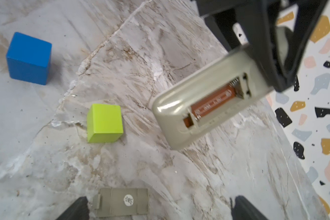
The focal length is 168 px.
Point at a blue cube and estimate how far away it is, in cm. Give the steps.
Location: (28, 57)
Edge pixels: (23, 80), (34, 37)
Span in pixels = √((34 − 23)² + (80 − 37)²) = 44 px
True span ≈ 4.1 cm
Depth = focal length × true span / span in pixels = 168 × 4.1 / 44 = 15.7 cm
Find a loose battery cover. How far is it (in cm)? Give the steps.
Location: (123, 201)
Edge pixels: (92, 202), (148, 201)
Span in pixels = √((148 − 92)² + (202 − 201)²) = 56 px
True span ≈ 6.0 cm
Depth = focal length × true span / span in pixels = 168 × 6.0 / 56 = 18.0 cm
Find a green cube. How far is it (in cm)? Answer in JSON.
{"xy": [104, 122], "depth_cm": 16.7}
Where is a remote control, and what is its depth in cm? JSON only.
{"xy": [184, 117], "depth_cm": 12.9}
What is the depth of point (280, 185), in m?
0.36
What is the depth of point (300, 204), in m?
0.38
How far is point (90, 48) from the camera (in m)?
0.23
